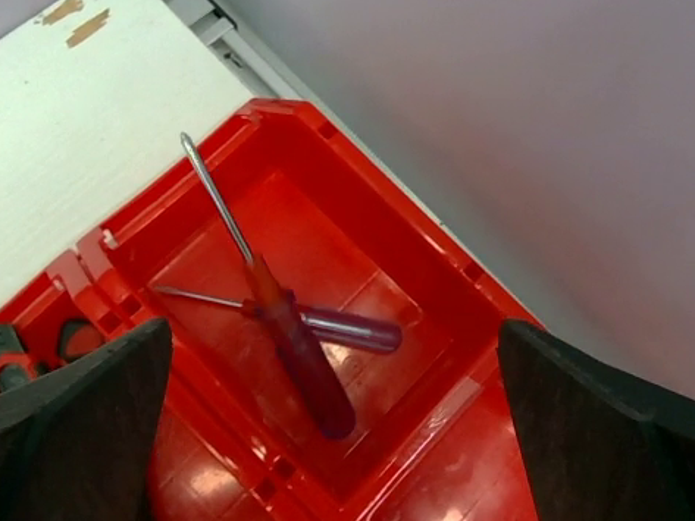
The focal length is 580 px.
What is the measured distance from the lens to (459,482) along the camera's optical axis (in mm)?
302

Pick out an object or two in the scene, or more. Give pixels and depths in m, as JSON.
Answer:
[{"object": "red-and-black handle", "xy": [3, 363], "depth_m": 0.247}, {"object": "side wall", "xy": [525, 66], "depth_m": 0.226}, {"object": "red container tray", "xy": [481, 477], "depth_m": 0.304}, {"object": "red screwdriver", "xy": [293, 345], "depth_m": 0.292}]

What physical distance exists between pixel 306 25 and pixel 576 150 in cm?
17.0

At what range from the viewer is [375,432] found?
0.297 metres

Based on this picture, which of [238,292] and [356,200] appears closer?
[356,200]

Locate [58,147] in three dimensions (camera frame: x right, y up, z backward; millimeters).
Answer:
(-162, 63, -319)

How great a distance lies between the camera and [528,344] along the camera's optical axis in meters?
0.130

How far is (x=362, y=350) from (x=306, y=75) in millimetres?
177

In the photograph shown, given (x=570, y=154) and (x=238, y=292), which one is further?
(x=238, y=292)

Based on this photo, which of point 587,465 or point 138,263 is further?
point 138,263

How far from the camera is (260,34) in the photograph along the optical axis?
369 millimetres

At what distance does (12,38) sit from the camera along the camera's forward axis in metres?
0.329

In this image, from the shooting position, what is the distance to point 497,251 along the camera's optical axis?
0.346 metres

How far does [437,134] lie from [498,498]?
0.635ft

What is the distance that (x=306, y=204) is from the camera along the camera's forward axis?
328 millimetres

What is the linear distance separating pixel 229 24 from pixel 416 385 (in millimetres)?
253

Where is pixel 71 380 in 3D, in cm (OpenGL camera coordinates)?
(-4.9, -2.2, -10.3)

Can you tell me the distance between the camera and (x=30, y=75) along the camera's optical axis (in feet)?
1.069
